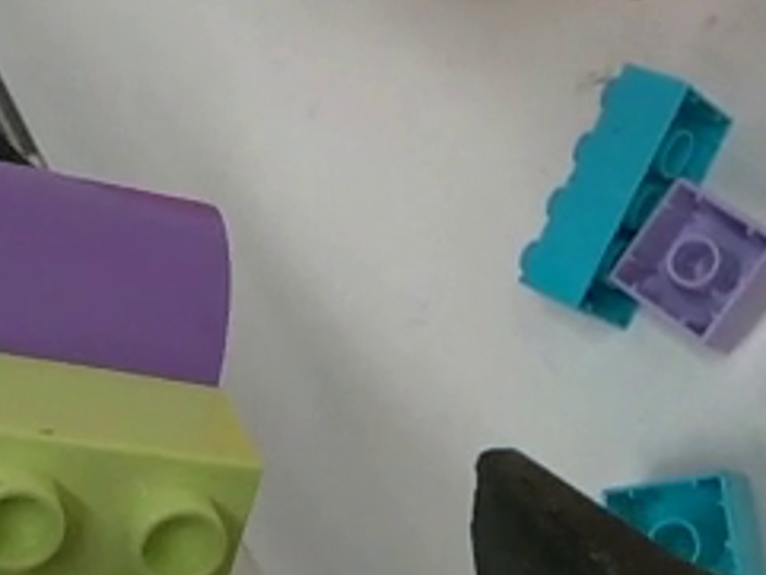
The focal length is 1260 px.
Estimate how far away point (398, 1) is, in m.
0.41
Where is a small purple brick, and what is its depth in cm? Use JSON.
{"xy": [704, 265], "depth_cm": 31.8}
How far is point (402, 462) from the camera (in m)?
0.38
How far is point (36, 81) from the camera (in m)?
0.53
